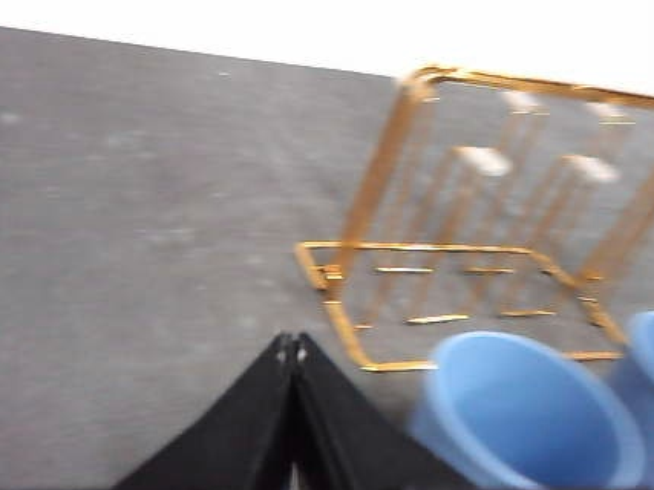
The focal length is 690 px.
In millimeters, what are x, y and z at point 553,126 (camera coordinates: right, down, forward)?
(288, -152, 899)

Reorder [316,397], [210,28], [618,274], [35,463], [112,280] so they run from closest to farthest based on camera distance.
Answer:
1. [316,397]
2. [35,463]
3. [112,280]
4. [618,274]
5. [210,28]

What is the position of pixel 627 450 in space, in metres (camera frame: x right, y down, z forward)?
(0.118, 0.081, 0.287)

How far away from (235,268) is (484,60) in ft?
2.023

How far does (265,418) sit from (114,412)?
0.275 metres

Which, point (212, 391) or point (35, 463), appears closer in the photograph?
point (35, 463)

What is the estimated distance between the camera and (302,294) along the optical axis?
18.53 inches

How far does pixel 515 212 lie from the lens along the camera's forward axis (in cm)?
67.1

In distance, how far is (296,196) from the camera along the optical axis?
1.884 feet

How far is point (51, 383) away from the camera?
0.349 m

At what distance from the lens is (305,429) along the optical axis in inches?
4.15

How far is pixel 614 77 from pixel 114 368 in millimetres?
945

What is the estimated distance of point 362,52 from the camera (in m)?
0.863

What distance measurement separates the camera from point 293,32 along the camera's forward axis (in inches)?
31.78

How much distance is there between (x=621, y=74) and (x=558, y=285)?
62.1 cm

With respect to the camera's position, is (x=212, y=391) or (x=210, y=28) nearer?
(x=212, y=391)

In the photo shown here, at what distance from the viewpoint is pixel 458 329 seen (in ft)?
1.620

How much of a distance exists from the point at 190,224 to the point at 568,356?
28.6cm

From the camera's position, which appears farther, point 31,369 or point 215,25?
point 215,25

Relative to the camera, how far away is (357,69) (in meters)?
0.878

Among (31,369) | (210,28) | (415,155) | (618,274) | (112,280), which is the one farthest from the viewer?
(210,28)

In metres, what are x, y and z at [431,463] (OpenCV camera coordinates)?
(0.013, 0.026, 0.087)

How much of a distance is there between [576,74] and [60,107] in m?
0.761
